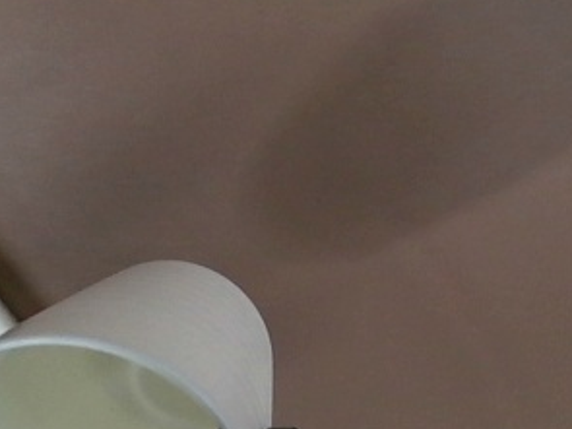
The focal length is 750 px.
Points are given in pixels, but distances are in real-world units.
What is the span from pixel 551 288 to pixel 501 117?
0.238 feet

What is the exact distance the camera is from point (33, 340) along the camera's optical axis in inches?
5.76

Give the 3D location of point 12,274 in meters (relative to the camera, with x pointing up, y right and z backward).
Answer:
(-0.023, -0.106, -0.294)

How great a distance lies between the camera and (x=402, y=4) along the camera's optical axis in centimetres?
24.9

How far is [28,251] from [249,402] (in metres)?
0.16

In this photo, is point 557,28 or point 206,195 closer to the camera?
point 557,28

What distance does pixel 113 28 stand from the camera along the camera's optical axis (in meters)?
0.26

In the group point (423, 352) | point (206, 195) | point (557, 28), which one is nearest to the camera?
point (557, 28)

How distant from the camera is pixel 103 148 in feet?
0.90

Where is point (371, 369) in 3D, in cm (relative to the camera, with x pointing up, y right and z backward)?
(-6.2, 3.5, -30.4)

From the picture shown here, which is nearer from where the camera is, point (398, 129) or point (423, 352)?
point (398, 129)

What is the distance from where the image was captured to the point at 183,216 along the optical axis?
0.925ft

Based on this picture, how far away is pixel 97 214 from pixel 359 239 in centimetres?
9.9

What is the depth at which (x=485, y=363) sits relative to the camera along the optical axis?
30.1 centimetres

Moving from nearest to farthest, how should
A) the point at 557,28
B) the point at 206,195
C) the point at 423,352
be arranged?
the point at 557,28 < the point at 206,195 < the point at 423,352

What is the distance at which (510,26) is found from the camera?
0.25 m

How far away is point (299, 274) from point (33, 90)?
0.387 feet

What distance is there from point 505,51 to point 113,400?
17.1cm

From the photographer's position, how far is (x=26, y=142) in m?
0.27

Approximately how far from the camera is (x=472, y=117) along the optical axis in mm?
263

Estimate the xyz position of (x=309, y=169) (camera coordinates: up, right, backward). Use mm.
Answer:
(16, 9, -273)

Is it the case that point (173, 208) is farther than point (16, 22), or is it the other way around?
point (173, 208)

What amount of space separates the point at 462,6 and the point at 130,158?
12.8cm
